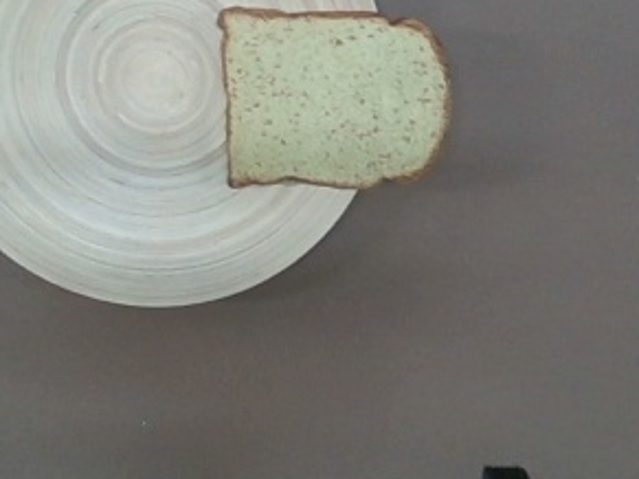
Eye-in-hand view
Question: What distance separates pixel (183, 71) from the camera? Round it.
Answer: 55 centimeters

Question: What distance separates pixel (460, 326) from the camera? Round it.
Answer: 63 centimeters

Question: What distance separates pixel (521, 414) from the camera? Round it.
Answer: 65 centimeters

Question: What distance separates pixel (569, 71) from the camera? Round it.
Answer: 57 centimeters

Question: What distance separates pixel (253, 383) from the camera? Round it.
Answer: 63 centimeters

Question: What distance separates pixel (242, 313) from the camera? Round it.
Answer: 61 centimeters

